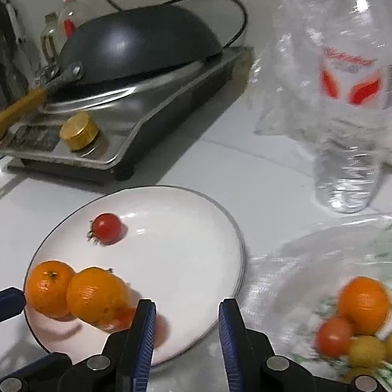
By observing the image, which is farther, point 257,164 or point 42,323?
point 257,164

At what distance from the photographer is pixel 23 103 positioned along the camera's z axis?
0.36m

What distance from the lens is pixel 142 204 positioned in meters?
0.28

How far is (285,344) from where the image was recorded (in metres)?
0.17

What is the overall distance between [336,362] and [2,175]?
1.784ft

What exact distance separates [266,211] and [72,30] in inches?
23.88

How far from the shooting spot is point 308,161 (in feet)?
1.10

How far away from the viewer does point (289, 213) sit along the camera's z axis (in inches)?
10.79

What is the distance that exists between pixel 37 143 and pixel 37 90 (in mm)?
106

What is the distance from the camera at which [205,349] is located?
0.574 ft

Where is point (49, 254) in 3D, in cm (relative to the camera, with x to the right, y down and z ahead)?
(-13.1, 5.0, 23.6)

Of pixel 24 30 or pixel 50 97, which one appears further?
pixel 24 30

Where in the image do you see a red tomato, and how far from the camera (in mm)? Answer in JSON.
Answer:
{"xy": [334, 337], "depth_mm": 150}

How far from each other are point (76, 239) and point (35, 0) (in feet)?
2.99

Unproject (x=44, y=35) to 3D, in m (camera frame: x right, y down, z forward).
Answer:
(-0.410, -0.460, 0.656)

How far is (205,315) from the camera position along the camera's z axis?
185 millimetres

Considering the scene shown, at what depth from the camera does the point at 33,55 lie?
0.83 m

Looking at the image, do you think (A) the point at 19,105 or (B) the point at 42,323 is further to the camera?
(A) the point at 19,105
